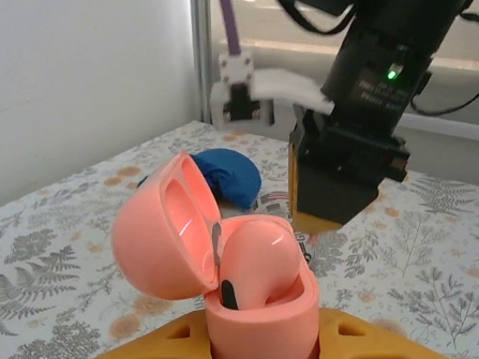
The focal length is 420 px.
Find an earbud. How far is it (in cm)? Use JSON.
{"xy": [260, 260], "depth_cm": 7.6}
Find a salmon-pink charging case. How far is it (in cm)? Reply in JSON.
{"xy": [170, 234], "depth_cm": 6.9}
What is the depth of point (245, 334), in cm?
6.9
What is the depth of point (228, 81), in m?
0.264
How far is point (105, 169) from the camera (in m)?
0.726
